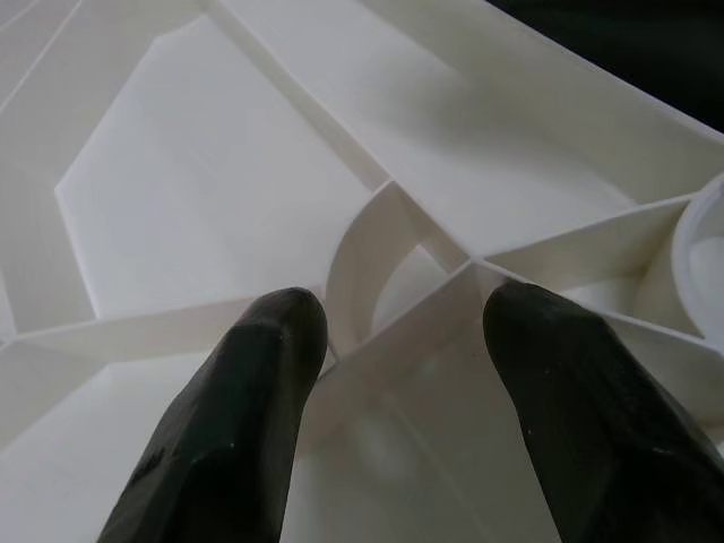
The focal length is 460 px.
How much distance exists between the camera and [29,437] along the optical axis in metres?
0.144

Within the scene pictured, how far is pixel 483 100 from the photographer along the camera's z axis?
0.159 metres

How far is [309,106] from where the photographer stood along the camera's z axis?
7.03 inches

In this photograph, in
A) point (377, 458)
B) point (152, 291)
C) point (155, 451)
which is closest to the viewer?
point (155, 451)

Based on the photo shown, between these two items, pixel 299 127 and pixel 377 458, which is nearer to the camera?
pixel 377 458

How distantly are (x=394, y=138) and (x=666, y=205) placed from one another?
3.47 inches

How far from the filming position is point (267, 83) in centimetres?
19.9

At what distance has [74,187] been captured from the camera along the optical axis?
21.1cm

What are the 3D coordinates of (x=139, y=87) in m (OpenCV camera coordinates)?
(-0.115, -0.091, 0.229)

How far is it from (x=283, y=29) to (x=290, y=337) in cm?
17.5

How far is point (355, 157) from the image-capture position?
158 millimetres

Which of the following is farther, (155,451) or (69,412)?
(69,412)

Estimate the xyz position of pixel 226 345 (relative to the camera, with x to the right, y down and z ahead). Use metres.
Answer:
(-0.021, 0.012, 0.070)

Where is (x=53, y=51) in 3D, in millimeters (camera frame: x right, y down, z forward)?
(-146, -101, 212)

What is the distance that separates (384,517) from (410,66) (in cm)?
15.4

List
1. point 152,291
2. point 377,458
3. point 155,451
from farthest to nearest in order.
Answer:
point 152,291
point 377,458
point 155,451

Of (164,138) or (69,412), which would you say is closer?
(69,412)

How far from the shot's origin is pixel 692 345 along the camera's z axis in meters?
0.084

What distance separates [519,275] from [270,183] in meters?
0.100

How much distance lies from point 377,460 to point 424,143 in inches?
4.01

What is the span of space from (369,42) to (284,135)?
0.052m

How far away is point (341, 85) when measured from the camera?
0.592ft

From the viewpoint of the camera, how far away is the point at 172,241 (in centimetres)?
17.2
